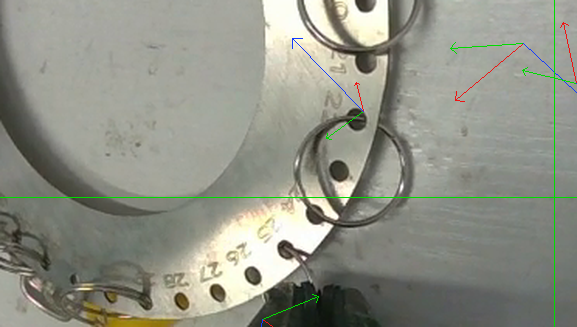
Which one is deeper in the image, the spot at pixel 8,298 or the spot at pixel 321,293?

The spot at pixel 8,298.

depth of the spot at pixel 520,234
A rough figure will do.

~0.13 m.

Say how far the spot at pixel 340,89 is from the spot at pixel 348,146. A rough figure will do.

~0.01 m.

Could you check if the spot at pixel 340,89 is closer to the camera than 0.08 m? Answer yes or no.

No.

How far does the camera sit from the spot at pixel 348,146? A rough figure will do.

~0.14 m.

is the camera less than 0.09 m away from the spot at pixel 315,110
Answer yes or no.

No.

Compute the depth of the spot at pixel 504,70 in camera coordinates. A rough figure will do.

~0.12 m.

